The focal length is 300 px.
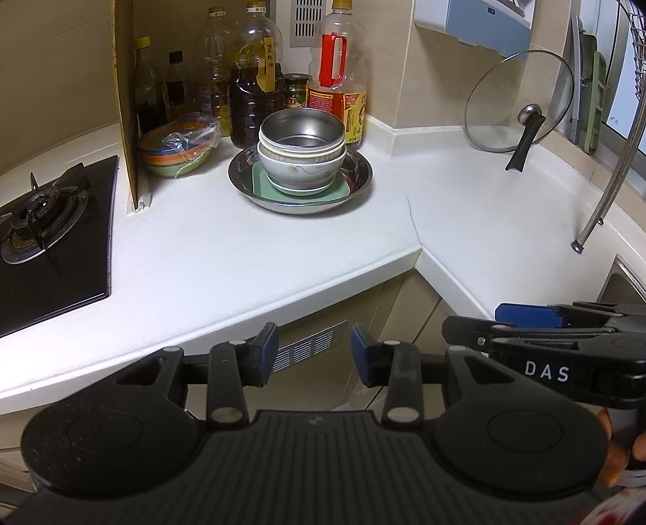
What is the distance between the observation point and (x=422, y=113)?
20.52 inches

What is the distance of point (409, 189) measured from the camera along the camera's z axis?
47.6 cm

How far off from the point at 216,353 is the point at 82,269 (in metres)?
0.358

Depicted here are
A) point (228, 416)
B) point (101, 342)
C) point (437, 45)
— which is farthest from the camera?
point (437, 45)

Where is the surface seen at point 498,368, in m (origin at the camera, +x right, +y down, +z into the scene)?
(0.054, 0.033, 0.072)

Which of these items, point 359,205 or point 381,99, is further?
point 381,99

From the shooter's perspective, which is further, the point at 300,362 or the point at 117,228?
the point at 300,362

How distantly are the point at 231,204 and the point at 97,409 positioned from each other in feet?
1.294

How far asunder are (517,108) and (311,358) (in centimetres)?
84.7

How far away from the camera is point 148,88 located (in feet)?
1.539

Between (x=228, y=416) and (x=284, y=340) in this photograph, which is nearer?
(x=228, y=416)

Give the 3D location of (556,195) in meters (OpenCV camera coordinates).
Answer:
(0.585, -0.145, 0.545)

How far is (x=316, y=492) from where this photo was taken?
39mm

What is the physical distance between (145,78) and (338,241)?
50.3 cm

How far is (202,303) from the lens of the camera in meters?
0.303

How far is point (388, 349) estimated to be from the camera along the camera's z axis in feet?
0.323

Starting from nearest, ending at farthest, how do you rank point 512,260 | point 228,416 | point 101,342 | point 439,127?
point 228,416 < point 101,342 < point 512,260 < point 439,127

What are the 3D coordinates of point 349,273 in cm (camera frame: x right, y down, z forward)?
(3.8, 2.1, 34.2)

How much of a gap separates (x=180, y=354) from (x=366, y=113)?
1.980 feet

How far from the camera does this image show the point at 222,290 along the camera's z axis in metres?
0.316

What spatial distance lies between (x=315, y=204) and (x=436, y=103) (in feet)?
1.208

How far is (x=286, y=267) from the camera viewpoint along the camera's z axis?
34.5cm

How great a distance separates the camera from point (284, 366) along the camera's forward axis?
0.468 m
